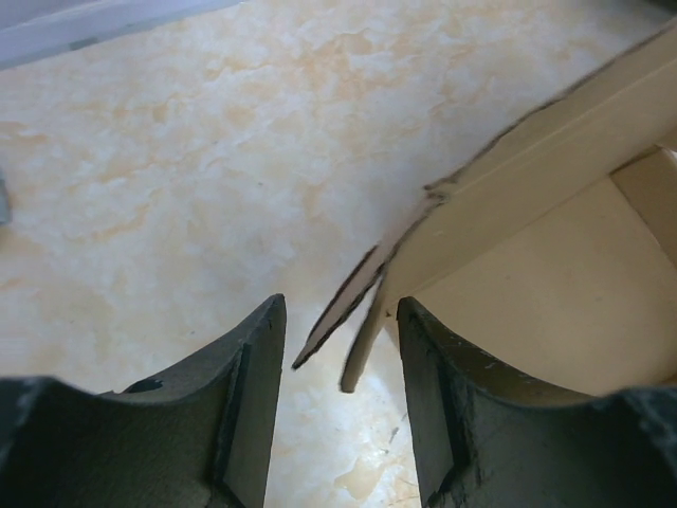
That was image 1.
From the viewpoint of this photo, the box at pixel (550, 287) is 36.8cm away.
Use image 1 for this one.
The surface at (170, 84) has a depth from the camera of 39.1cm.
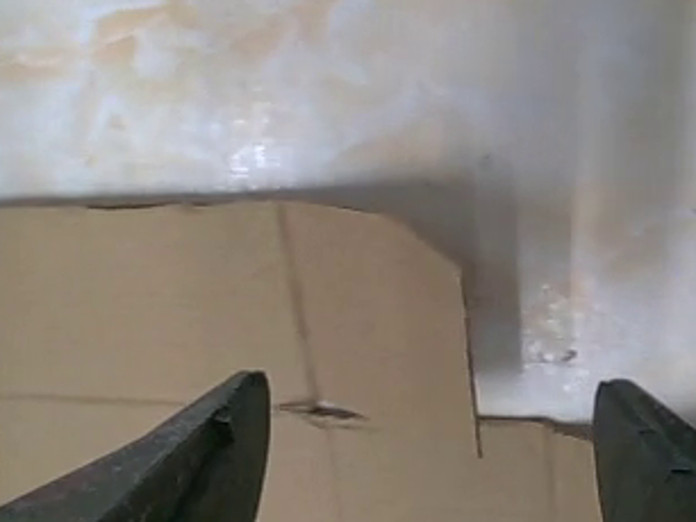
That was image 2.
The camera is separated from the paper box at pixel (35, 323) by 27.3cm.
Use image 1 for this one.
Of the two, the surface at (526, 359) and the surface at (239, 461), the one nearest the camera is the surface at (239, 461).
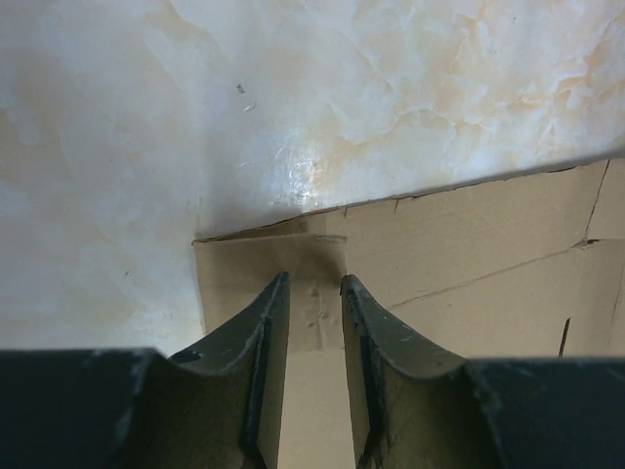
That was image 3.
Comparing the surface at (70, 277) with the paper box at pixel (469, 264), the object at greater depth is the paper box at pixel (469, 264).
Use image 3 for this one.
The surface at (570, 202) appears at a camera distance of 24.0cm.
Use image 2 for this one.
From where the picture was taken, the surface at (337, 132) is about 22.0cm away.
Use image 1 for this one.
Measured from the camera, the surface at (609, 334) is 36.3cm away.
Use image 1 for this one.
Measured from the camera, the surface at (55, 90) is 38.5cm away.
